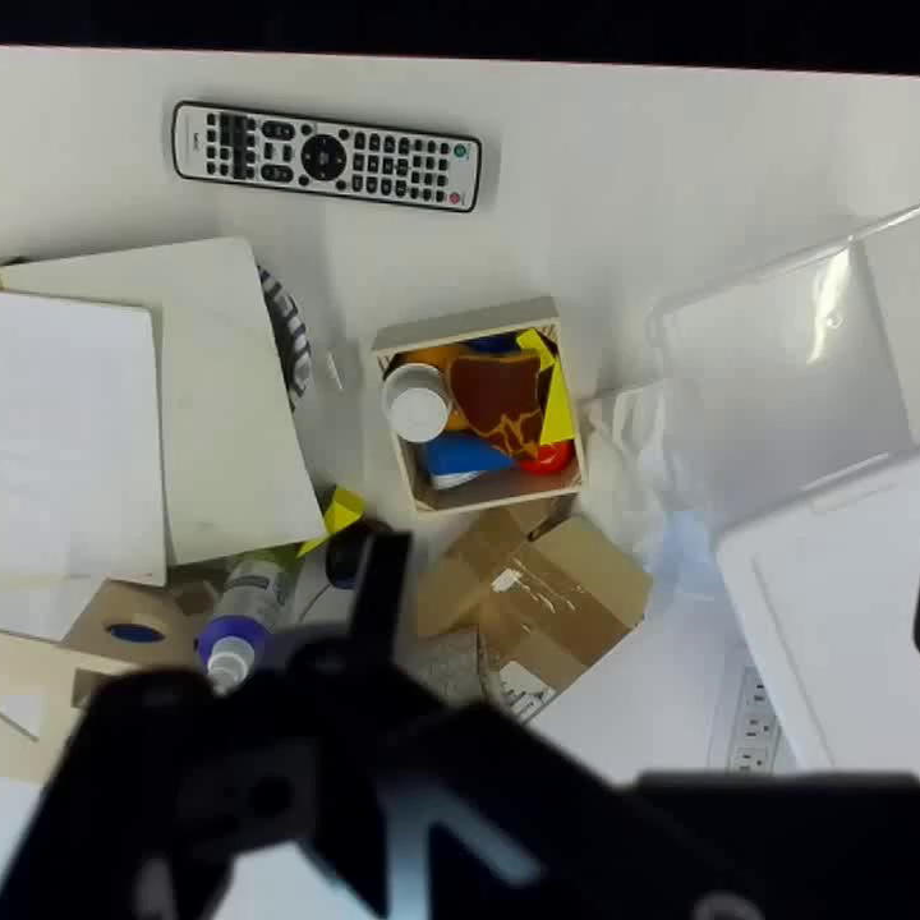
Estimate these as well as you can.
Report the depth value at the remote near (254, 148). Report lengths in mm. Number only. 626
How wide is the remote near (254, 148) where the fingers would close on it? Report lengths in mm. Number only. 47
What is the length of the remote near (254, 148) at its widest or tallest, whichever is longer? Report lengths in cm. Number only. 20
